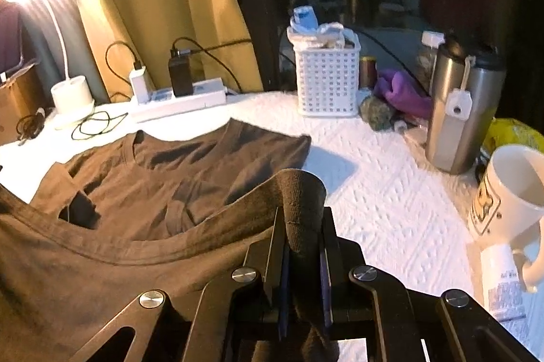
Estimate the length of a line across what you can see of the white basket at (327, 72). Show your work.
True size ~ 9.3 cm
Edges: (297, 81), (358, 77)
Apparent size = sqrt((358 - 297)**2 + (81 - 77)**2) = 61 px
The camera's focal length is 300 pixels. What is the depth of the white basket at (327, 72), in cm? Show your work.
Distance = focal length * true size / apparent size = 300 * 9.3 / 61 = 45.7 cm
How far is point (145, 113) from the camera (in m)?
0.479
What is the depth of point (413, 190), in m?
0.328
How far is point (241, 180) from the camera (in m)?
0.327
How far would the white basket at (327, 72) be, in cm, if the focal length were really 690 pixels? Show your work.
Distance = focal length * true size / apparent size = 690 * 9.3 / 61 = 105.2 cm
